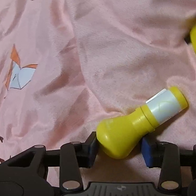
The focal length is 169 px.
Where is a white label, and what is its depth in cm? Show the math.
Location: (164, 106)
Edge pixels: (152, 113), (175, 97)
Span in pixels = √((175 − 152)² + (113 − 97)²) = 28 px
True span ≈ 2.2 cm
Distance from the camera = focal length × true span ÷ span in pixels = 169 × 2.2 ÷ 28 = 13.3 cm
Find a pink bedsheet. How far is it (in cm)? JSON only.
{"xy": [98, 36], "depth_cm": 16.6}
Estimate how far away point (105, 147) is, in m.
0.127
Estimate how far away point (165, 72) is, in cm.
14.7
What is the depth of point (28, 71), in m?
0.232
